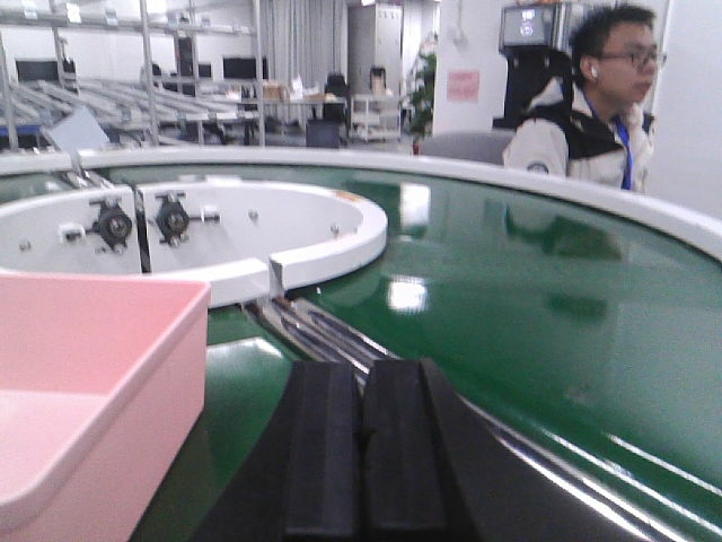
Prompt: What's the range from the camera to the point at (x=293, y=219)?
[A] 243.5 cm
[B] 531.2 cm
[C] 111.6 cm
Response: C

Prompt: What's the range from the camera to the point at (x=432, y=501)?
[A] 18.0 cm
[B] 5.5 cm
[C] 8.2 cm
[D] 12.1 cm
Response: C

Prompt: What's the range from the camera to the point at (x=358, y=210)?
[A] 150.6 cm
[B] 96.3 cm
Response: B

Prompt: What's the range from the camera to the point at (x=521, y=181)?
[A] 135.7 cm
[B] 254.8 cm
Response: A

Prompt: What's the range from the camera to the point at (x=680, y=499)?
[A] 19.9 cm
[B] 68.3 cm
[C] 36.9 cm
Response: C

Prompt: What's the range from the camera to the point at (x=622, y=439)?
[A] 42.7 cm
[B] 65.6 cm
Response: A

